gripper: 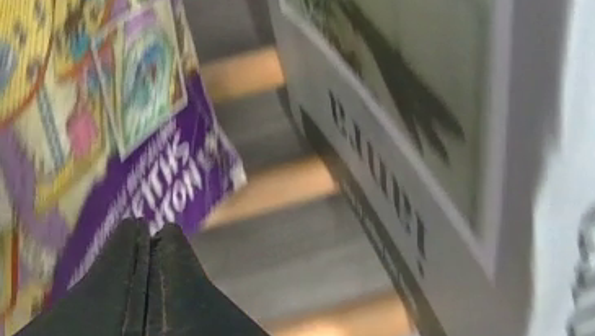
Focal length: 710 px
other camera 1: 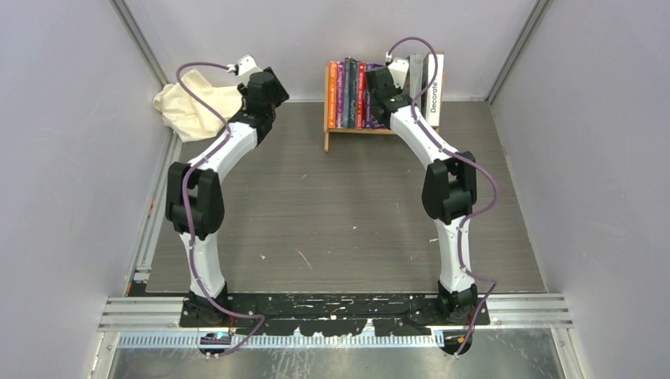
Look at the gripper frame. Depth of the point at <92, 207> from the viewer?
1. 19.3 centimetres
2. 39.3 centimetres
1
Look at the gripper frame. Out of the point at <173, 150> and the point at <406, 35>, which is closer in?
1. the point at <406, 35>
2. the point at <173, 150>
1
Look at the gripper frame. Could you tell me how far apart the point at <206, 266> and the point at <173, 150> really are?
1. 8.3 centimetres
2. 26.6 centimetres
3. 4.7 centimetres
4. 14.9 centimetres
1
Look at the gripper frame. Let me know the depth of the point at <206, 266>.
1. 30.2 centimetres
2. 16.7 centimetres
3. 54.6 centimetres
1
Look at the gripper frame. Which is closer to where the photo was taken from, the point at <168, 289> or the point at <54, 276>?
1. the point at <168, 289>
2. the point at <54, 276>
1
